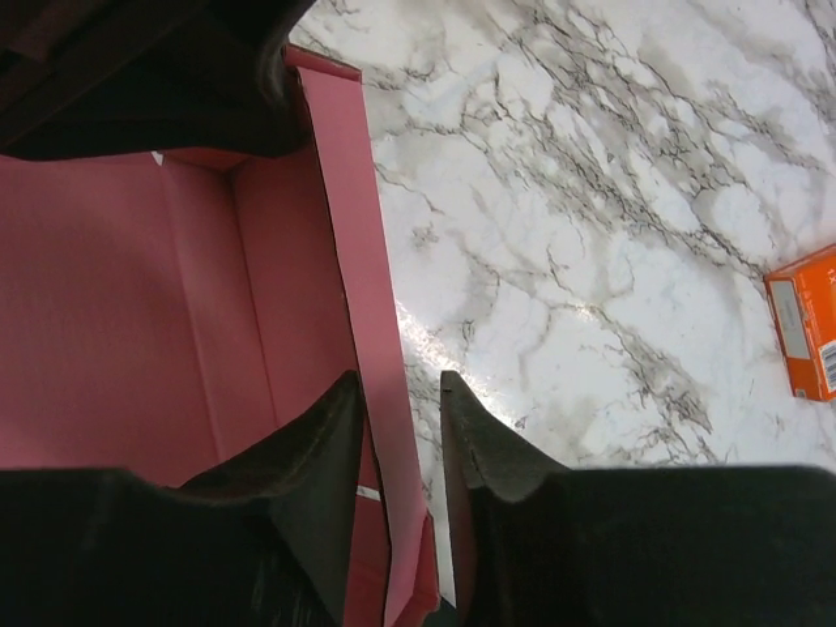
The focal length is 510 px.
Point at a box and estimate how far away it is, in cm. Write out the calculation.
Position in the image: (800, 288)
Edge pixels: (800, 260), (800, 397)
Apparent size = 397 - 260 = 137 px
True size ≈ 10.3 cm
Depth = focal length · true size / apparent size = 510 · 10.3 / 137 = 38.3 cm
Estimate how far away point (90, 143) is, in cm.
11.4
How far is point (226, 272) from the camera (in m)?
0.189
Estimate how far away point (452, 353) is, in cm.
30.6
